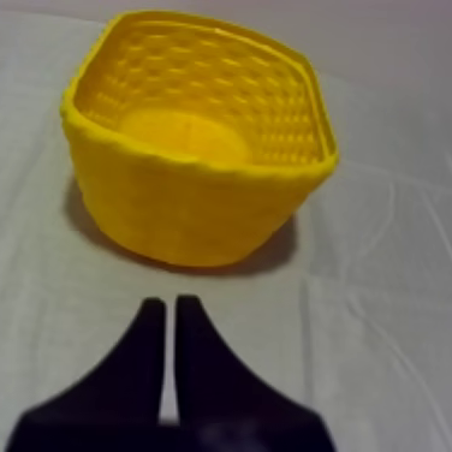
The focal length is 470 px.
Judging by the image, how wide do you think the basket is (mm)? A rough figure will do. Tell me briefly. The basket has a width of 162 millimetres.
